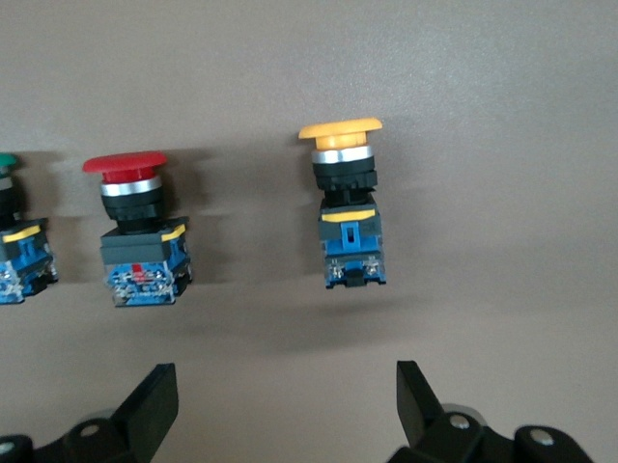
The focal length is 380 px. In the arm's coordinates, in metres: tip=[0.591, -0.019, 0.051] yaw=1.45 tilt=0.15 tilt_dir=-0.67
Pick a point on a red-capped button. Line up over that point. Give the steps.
Red-capped button: pixel (126, 168)
Where the gripper would land: (299, 309)
Gap right in the picture ≈ -0.076 m
Gap up in the picture ≈ 0.085 m
Picture right, in the arm's axes = (cos(yaw), sin(yaw)) = (cos(1.45), sin(1.45)) = (0.121, 0.993)
Picture up, in the arm's axes = (-sin(yaw), cos(yaw)) = (-0.993, 0.121)
Move = gap right * picture right + gap up * picture up = -0.076 * (0.121, 0.993) + 0.085 * (-0.993, 0.121) = (-0.094, -0.065) m
Target = tip + move = (0.591, -0.019) + (-0.094, -0.065) = (0.497, -0.084) m
Distance to move = sqrt((-0.094)^2 + (-0.065)^2) = 0.114 m
Lined up before the move (within 0.02 m)? 0.114 >= 0.02, so no
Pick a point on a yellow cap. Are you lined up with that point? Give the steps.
Yellow cap: pixel (346, 134)
Where the gripper would land: (299, 309)
Gap right in the picture ≈ 0.026 m
Gap up in the picture ≈ 0.099 m
Picture right, in the arm's axes = (cos(yaw), sin(yaw)) = (cos(1.45), sin(1.45)) = (0.121, 0.993)
Picture up, in the arm's axes = (-sin(yaw), cos(yaw)) = (-0.993, 0.121)
Move = gap right * picture right + gap up * picture up = 0.026 * (0.121, 0.993) + 0.099 * (-0.993, 0.121) = (-0.095, 0.038) m
Target = tip + move = (0.591, -0.019) + (-0.095, 0.038) = (0.496, 0.019) m
Distance to move = sqrt((-0.095)^2 + 0.038^2) = 0.102 m
Lined up (within 0.02 m)? 0.102 >= 0.02, so no
